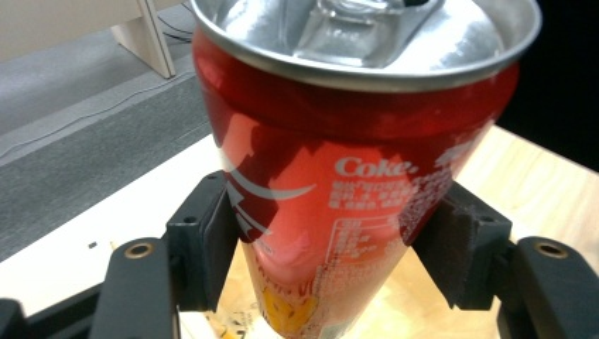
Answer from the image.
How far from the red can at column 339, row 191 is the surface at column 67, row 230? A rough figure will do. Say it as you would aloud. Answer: Thirty-eight centimetres
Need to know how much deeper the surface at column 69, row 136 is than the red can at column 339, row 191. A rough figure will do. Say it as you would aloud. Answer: One hundred twenty-seven centimetres
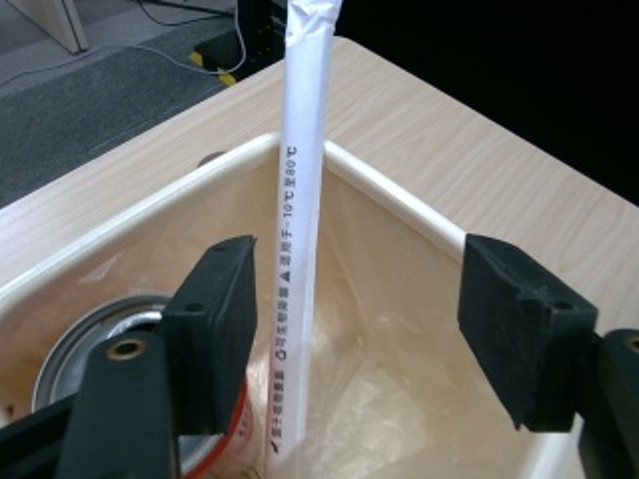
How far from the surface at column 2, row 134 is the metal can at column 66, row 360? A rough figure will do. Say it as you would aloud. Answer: One hundred forty-two centimetres
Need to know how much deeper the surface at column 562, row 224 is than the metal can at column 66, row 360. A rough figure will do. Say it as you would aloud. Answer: Twenty-six centimetres
